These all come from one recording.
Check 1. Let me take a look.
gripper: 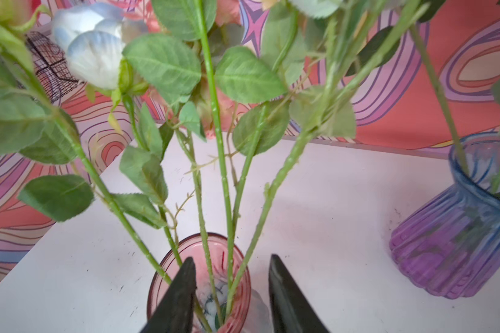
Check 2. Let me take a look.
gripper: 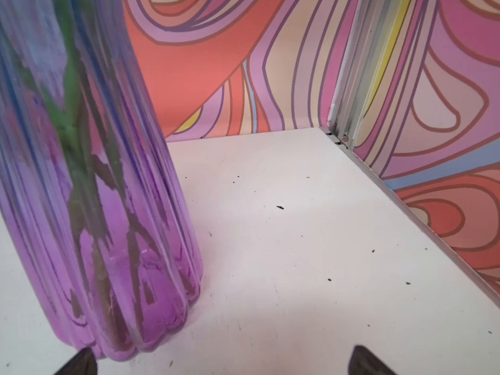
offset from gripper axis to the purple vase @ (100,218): Left by 0.049 metres; up by 0.033 metres
